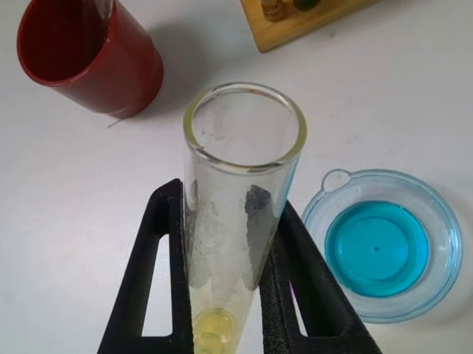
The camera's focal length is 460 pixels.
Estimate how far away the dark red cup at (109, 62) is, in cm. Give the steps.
Physical span: about 11.3 cm
Edge pixels: (27, 7), (156, 94)
Span in pixels = sqrt((156 - 27)^2 + (94 - 7)^2) = 156 px
Depth = focal length * physical span / span in pixels = 460 * 11.3 / 156 = 33.3 cm
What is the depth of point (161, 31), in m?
0.389
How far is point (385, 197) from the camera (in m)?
0.295
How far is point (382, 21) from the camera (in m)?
0.318
